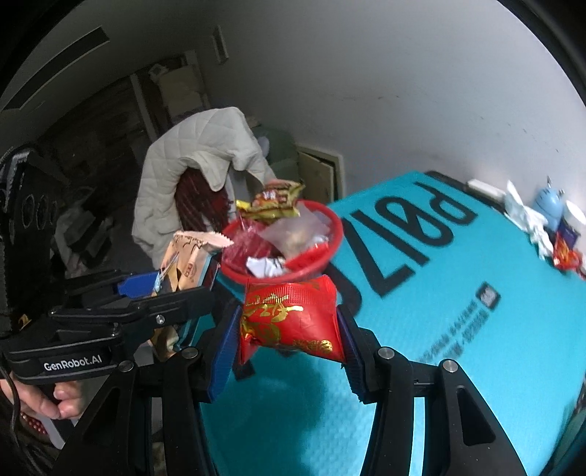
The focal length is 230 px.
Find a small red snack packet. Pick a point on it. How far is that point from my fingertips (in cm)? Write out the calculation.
Where the fingertips would meet: pixel (290, 312), depth ≈ 12.9 cm
Small red snack packet: pixel (288, 314), depth ≈ 9.6 cm
Forward = object depth - fingertip depth = 9.6 - 12.9 = -3.3 cm
Right of the fingertips ≈ -0.1 cm
Down from the fingertips ≈ -0.9 cm
Distance = √(forward² + right² + down²) = √((-3.3)² + (-0.1)² + (-0.9)²) = 3.4 cm
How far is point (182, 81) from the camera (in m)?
2.013
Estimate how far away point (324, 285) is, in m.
0.113
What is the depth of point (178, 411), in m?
0.047
